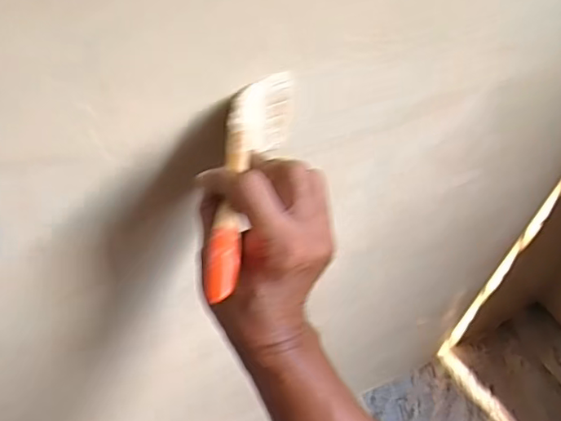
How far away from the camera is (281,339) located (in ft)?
1.213

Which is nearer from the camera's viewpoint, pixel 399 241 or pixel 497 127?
pixel 497 127

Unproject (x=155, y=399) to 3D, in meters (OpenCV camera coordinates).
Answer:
(-0.161, 0.242, 0.726)

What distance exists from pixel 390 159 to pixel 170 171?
0.236m

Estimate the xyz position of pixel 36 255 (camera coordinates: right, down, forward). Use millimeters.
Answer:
(-188, 35, 435)

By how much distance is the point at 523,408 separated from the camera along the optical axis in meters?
0.996

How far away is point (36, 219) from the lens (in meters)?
0.414

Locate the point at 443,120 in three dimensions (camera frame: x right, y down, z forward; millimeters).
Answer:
(166, -91, 573)

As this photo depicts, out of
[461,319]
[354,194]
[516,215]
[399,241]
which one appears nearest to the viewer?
[354,194]

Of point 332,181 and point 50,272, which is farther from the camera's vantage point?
point 332,181

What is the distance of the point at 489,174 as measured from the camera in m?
0.706

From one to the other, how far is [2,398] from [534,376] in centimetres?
88.6

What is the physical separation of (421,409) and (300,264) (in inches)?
30.41

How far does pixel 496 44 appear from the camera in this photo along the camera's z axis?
53.5cm

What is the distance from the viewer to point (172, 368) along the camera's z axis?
28.64 inches

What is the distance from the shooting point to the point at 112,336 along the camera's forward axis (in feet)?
1.794

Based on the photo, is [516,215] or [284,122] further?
[516,215]

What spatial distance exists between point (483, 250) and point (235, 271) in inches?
25.39

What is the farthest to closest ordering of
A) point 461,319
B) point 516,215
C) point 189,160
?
1. point 461,319
2. point 516,215
3. point 189,160

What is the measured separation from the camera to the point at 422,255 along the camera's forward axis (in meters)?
0.772

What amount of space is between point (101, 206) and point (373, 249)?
357 millimetres

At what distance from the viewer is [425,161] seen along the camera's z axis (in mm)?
608

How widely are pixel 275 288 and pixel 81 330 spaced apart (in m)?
0.255
